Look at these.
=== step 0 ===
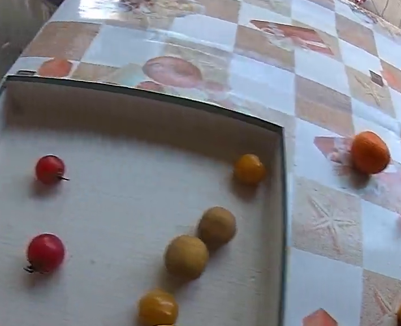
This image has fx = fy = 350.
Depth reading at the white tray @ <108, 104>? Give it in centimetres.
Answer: 25.0 cm
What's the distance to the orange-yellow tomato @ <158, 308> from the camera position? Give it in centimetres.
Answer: 17.4 cm
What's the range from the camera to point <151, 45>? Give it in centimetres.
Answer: 32.8 cm
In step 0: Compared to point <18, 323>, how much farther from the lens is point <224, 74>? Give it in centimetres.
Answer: 15.6 cm
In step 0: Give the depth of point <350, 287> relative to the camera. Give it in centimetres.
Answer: 23.4 cm
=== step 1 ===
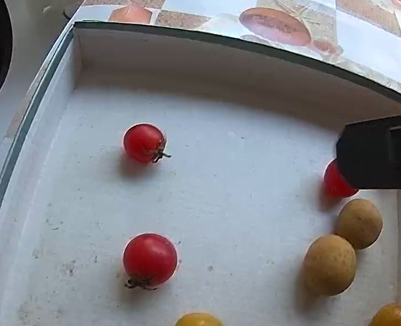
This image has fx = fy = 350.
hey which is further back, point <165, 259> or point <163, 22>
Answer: point <163, 22>
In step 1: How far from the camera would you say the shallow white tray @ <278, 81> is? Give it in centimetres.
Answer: 20.2 cm
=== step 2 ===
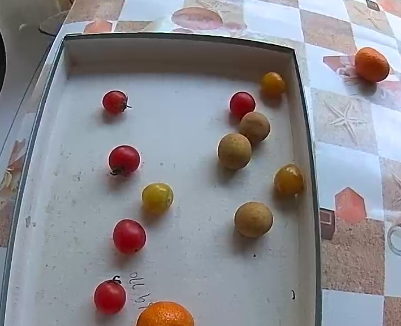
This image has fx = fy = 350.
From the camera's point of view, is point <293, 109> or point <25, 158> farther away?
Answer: point <293, 109>
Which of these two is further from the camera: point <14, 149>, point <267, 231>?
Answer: point <14, 149>
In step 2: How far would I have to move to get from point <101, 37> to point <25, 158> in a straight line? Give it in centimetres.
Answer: 13.3 cm
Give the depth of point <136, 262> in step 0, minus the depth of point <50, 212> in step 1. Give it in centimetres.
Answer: 4.1 cm
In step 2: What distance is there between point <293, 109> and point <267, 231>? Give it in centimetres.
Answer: 11.7 cm
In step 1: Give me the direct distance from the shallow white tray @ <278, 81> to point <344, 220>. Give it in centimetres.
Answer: 8.9 cm
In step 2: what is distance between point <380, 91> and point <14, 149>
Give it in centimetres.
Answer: 36.9 cm
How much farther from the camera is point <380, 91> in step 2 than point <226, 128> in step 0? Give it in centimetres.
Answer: 8.1 cm
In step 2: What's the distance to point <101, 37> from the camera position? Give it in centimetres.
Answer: 29.8 cm
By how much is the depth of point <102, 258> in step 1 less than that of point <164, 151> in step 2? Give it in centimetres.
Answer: 12.4 cm
